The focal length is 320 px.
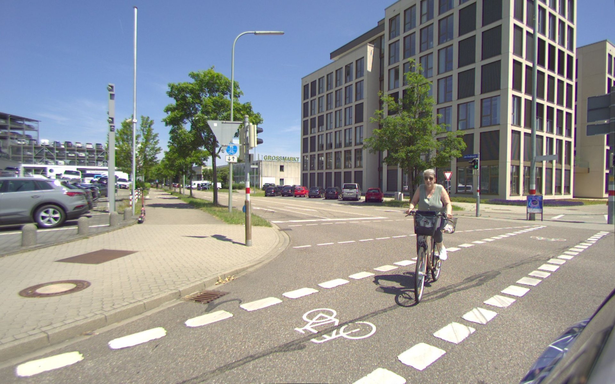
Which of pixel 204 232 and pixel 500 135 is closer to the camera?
pixel 204 232

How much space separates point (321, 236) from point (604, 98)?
16169mm

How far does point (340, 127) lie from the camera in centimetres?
5507

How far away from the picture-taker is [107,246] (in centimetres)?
729

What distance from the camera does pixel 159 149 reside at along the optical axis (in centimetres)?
2689

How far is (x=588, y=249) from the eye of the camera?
761 cm

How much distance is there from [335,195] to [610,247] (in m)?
30.0

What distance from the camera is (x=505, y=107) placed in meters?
32.3

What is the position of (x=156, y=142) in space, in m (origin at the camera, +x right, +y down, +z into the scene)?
(-11.90, -3.53, 25.69)

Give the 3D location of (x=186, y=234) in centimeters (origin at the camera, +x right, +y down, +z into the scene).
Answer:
(-345, 130, 940)

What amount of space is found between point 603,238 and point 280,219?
1124cm

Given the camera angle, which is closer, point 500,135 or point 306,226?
point 306,226

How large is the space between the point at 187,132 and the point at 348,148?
38.5m

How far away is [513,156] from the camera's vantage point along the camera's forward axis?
32.8 metres

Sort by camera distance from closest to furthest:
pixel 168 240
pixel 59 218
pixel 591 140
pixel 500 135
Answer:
pixel 168 240 < pixel 59 218 < pixel 500 135 < pixel 591 140

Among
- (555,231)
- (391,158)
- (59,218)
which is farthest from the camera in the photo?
(391,158)

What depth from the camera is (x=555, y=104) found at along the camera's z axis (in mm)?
37400

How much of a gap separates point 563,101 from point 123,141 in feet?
162

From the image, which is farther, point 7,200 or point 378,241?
point 7,200

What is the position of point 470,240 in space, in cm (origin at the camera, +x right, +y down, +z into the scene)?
(469, 140, 891)

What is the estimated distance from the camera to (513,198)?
1162 inches

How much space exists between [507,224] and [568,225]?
2.43 meters

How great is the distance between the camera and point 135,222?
11.1 meters
